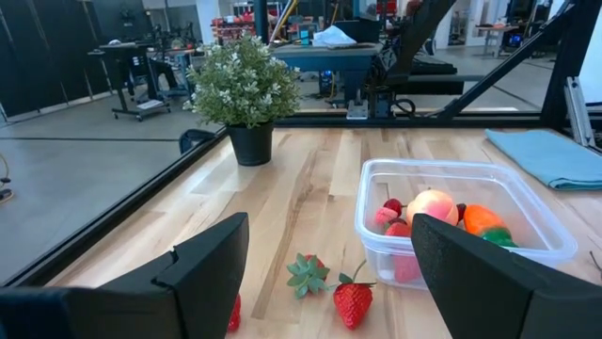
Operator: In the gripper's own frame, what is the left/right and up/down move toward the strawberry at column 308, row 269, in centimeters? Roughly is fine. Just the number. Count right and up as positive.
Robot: [-1, -14]
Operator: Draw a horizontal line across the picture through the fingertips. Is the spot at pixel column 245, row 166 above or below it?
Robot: above
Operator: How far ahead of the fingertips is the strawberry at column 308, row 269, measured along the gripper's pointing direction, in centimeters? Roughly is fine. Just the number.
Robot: 15
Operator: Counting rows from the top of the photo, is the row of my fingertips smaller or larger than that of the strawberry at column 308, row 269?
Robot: smaller
